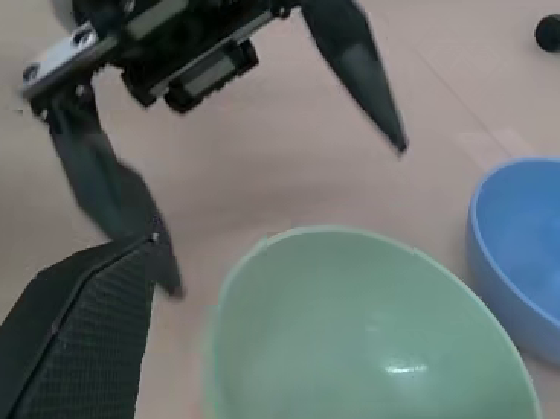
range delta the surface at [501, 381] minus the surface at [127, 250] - 159mm
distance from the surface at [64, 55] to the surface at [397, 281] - 168mm
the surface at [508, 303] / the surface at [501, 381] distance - 56mm
